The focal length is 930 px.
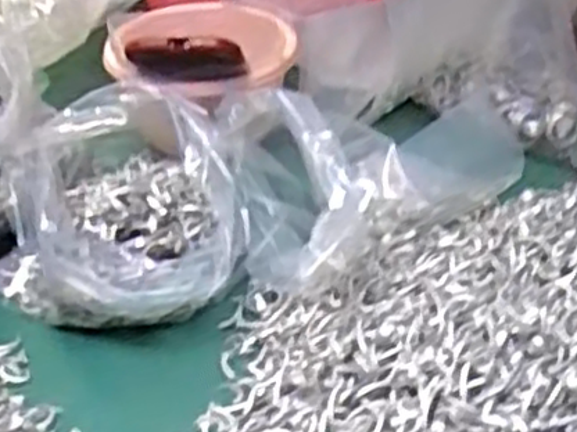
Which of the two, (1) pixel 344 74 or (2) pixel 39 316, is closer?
(2) pixel 39 316

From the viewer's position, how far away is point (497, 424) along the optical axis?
18.69 inches

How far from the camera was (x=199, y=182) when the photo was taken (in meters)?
0.598

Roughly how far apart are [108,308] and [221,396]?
84 millimetres

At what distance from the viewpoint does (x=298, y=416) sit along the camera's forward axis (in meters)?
0.520

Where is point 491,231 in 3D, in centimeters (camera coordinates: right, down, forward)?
(13.1, 1.0, 59.4)

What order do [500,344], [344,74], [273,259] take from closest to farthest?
1. [500,344]
2. [273,259]
3. [344,74]

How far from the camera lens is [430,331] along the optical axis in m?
0.517

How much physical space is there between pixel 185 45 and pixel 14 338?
0.220m

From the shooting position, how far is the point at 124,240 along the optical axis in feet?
1.884

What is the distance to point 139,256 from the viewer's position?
0.568m

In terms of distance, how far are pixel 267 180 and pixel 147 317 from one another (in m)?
0.130

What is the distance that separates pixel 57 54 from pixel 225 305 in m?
0.295

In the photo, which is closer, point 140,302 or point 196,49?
point 140,302

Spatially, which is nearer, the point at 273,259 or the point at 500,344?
the point at 500,344

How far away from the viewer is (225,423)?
0.528 meters

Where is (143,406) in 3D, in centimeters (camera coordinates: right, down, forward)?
(-8.2, 10.7, 54.4)

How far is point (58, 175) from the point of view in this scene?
24.74 inches

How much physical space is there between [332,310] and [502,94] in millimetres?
280

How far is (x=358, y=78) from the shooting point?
803 millimetres

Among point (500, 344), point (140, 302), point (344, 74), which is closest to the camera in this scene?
point (500, 344)

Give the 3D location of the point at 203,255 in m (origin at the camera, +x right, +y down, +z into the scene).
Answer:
(-0.052, 0.024, 0.573)

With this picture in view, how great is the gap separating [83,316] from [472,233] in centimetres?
25.0
